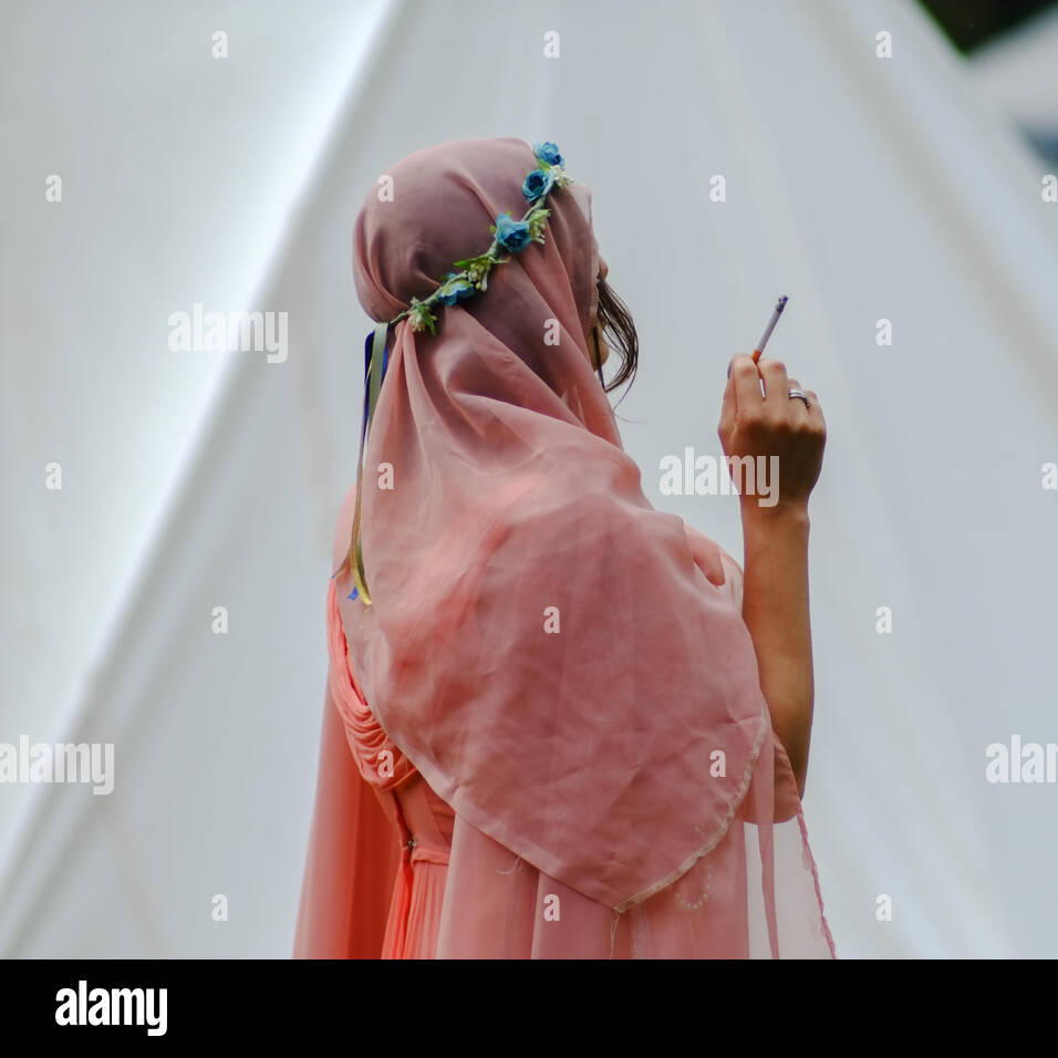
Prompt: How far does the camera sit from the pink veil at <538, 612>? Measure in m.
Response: The pink veil at <538, 612> sits about 1.76 metres away.

